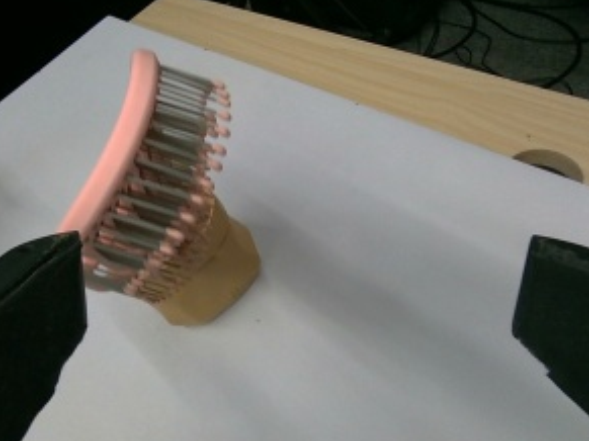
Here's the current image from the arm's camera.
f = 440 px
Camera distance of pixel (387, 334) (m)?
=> 0.269
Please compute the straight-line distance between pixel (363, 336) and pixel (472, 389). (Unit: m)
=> 0.063
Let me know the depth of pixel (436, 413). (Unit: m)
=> 0.241
